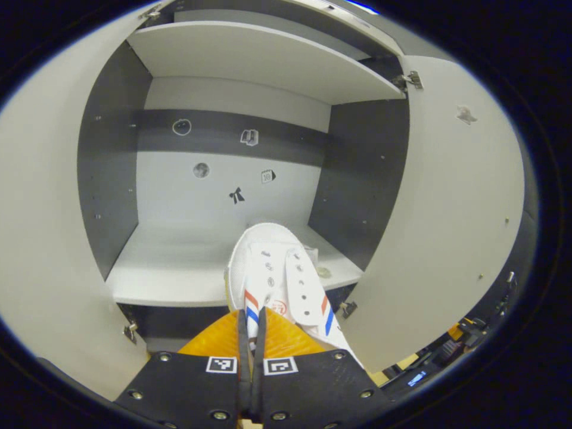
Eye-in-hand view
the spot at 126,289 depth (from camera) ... 200 millimetres
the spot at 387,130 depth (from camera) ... 332 millimetres
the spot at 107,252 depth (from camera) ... 224 millimetres
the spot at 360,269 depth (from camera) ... 407 millimetres
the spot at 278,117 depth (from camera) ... 422 millimetres
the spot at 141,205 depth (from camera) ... 368 millimetres
